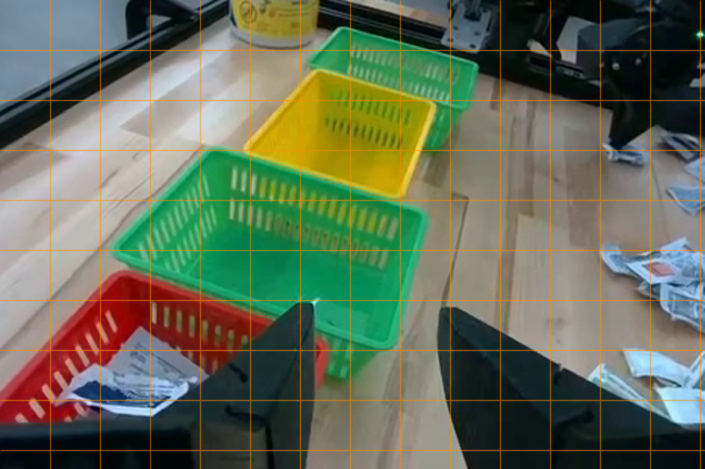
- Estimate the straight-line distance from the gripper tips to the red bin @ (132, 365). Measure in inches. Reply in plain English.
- Distance from the claw tips to the red bin @ (132, 365) is estimated at 6.9 in.
